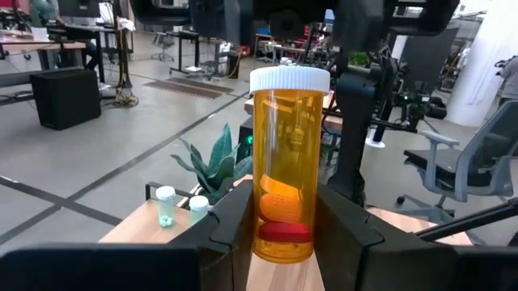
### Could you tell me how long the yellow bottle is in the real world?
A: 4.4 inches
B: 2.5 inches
B

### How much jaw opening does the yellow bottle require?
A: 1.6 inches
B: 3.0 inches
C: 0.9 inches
C

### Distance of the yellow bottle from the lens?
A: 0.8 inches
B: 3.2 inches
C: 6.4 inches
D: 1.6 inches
B

